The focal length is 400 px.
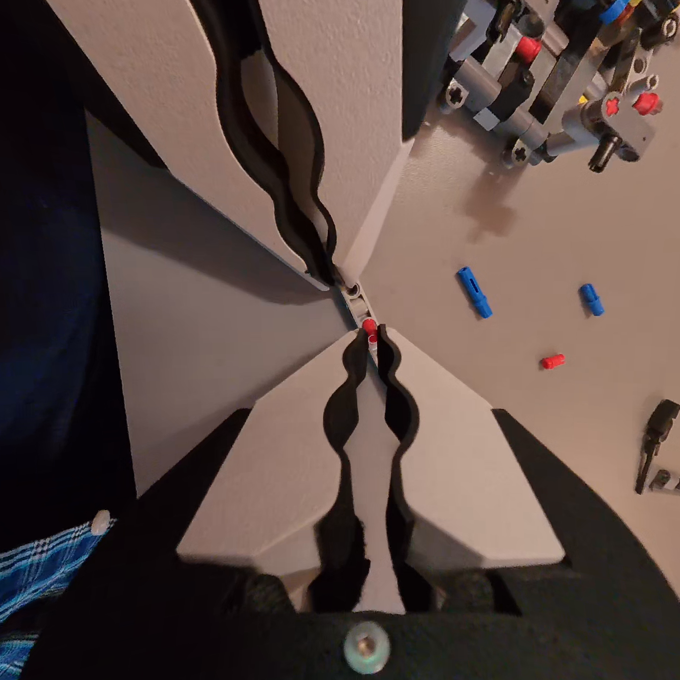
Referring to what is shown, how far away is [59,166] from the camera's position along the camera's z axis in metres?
0.135

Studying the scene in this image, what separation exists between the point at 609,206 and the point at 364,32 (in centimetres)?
15.0

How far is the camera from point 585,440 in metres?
0.201

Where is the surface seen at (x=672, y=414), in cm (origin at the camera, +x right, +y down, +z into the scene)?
(17.7, 4.1, 19.5)

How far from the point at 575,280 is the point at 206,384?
0.168m

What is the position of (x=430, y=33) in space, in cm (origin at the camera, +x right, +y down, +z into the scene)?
(1.7, -5.5, 7.6)

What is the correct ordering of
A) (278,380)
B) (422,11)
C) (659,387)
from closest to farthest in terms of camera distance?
(422,11)
(278,380)
(659,387)

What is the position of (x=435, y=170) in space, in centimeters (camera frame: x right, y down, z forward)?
(3.8, -6.4, 15.8)

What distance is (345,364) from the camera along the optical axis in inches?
4.39

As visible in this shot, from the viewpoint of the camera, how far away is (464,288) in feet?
0.562

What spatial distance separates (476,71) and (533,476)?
13.0 centimetres

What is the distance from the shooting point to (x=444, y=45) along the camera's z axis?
7.8cm

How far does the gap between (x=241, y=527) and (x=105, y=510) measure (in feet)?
0.430

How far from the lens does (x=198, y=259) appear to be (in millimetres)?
152

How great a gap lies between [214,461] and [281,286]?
9.0 centimetres

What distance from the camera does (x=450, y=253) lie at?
0.547 ft

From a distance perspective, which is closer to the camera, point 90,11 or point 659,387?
point 90,11

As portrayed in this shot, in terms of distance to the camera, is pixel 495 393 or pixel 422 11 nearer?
pixel 422 11

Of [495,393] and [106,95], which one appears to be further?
[495,393]

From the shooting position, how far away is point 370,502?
187 millimetres

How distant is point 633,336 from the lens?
191 millimetres

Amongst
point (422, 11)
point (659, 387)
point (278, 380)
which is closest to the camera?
point (422, 11)

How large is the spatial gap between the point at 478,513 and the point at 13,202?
14.7 centimetres
